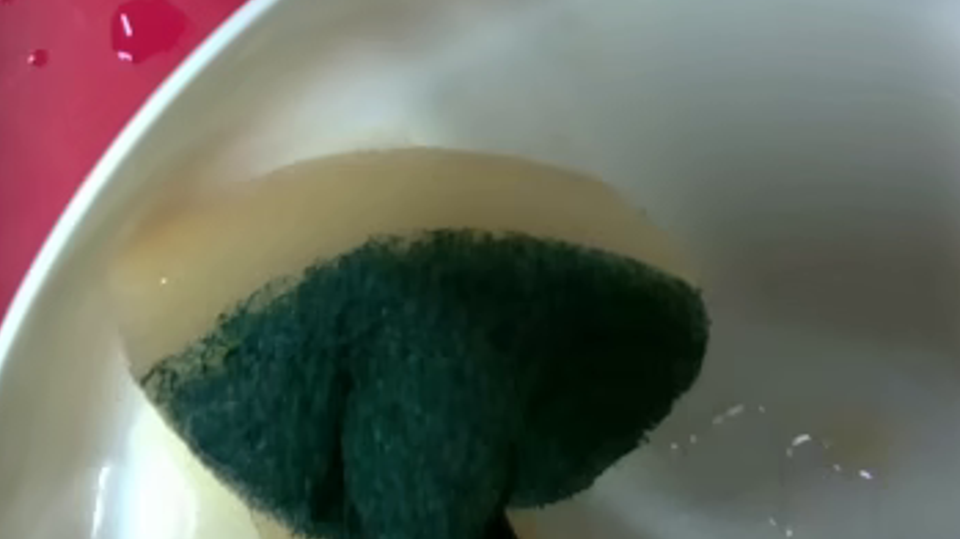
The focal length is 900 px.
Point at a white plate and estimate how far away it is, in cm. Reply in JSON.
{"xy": [845, 6], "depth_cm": 10.2}
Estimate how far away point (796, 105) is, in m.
0.10
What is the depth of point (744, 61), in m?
0.10
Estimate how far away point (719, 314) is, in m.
0.11
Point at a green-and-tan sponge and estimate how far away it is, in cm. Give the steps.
Position in the image: (416, 391)
Endpoints: (250, 504), (620, 255)
Span in the image = √((620 - 250)² + (504 - 255)²) = 446 px
Real span ≈ 4.0 cm
Depth = focal length × real span / span in the image = 900 × 4.0 / 446 = 8.1 cm
